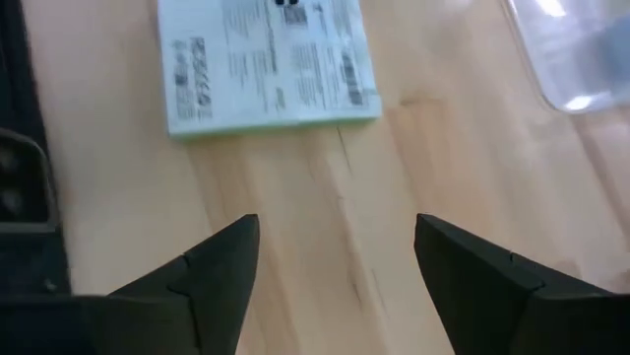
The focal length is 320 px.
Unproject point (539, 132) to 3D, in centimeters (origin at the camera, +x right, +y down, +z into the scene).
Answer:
(15.1, -3.0, 21.1)

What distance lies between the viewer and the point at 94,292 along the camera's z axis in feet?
0.480

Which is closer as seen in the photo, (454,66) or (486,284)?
(486,284)

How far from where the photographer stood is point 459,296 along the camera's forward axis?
0.267 feet

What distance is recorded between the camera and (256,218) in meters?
0.102

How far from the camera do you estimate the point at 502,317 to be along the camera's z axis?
0.218 feet

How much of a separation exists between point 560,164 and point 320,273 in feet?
0.577

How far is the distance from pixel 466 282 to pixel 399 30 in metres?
0.178

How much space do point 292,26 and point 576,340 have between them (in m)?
0.173

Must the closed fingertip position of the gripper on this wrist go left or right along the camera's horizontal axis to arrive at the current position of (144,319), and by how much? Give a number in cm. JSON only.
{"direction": "left", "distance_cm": 3.3}

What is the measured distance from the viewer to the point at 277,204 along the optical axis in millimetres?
170

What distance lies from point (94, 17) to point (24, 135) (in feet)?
0.245

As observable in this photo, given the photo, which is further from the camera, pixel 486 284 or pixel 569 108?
pixel 569 108

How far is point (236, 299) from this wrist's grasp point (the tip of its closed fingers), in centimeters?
4.3

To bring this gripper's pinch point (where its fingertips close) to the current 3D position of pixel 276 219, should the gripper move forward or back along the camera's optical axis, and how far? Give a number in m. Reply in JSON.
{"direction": "forward", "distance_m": 0.059}

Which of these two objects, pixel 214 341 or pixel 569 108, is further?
pixel 569 108

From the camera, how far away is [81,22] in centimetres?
17.1

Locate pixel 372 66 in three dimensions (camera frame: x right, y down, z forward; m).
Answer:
(0.037, -0.069, 0.198)

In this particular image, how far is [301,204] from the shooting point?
0.566 ft

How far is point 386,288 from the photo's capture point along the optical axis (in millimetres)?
172

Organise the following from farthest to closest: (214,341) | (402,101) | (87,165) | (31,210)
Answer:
1. (402,101)
2. (87,165)
3. (31,210)
4. (214,341)

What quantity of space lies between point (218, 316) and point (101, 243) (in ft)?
0.376

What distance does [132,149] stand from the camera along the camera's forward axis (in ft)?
0.532

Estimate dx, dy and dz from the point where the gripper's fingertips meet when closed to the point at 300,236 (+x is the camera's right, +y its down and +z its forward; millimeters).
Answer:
(-17, 12, 60)

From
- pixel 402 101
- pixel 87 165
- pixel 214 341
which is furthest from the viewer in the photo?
pixel 402 101

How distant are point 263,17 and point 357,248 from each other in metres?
0.135

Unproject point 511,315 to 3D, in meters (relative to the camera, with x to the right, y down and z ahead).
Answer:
(0.040, 0.028, 0.064)
